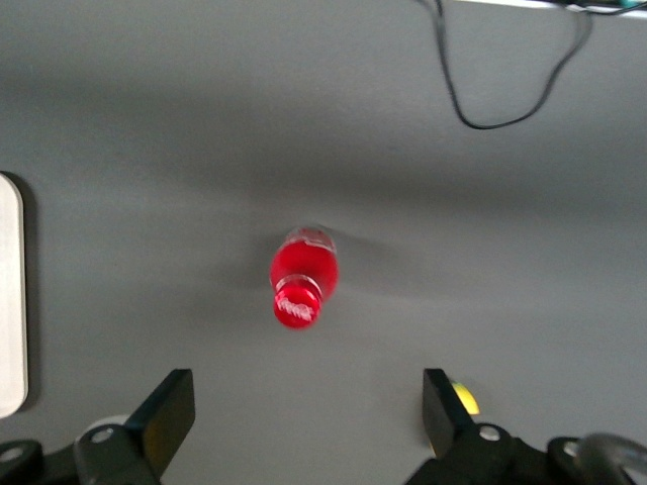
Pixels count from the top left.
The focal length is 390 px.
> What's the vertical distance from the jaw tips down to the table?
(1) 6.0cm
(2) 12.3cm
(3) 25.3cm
3
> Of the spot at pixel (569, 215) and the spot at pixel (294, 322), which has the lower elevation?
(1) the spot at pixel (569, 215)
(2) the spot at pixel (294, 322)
1
